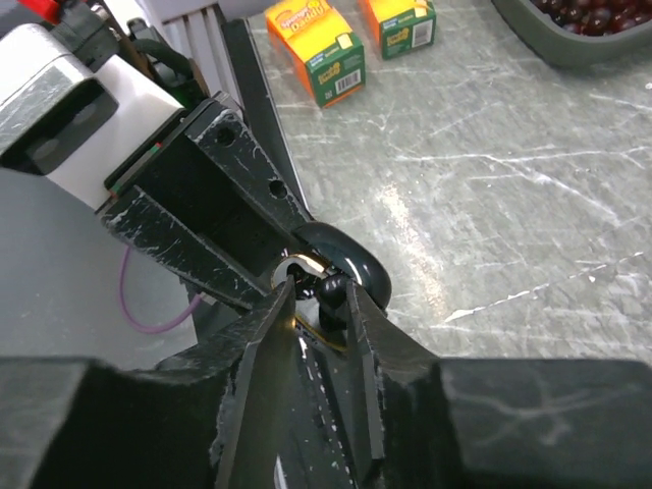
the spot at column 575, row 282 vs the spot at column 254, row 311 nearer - The spot at column 254, row 311.
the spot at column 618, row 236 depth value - 16.5 inches.
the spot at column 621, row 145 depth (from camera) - 17.8 inches.
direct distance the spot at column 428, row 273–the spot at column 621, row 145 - 10.6 inches.
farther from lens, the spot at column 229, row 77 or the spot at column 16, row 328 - The spot at column 229, row 77.
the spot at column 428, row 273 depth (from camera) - 17.0 inches.
